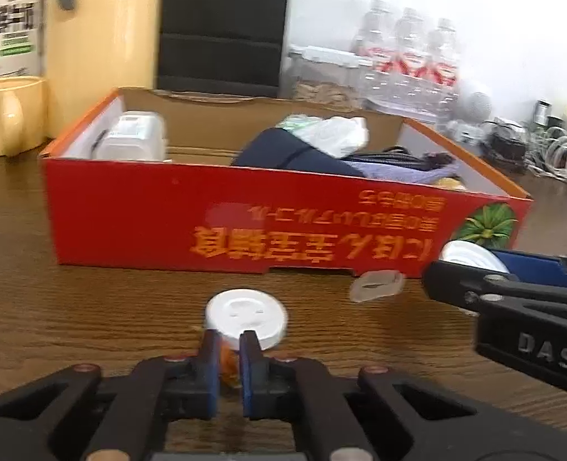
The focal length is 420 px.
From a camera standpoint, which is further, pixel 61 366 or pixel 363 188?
pixel 363 188

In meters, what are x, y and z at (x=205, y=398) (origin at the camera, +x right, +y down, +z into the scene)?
(-0.017, 0.039, 0.089)

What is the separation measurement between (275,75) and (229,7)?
119 millimetres

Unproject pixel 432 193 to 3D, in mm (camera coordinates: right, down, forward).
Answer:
(93, -23, 248)

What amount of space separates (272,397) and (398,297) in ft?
0.610

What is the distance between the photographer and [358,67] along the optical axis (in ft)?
1.766

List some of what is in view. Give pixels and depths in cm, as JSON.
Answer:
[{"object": "box", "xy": [234, 222], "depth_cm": 23.5}]

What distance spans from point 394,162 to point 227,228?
159 millimetres

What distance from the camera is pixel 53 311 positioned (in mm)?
196

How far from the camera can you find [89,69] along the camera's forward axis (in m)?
0.396

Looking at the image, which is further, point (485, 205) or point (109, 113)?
point (109, 113)

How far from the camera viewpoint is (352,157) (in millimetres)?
334

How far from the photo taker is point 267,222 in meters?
0.238

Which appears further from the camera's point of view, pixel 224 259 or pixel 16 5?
pixel 16 5

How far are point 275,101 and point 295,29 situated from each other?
29.4 cm

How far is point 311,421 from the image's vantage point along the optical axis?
0.236 ft

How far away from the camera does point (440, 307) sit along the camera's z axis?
0.853 feet

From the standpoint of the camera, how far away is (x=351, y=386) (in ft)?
0.299
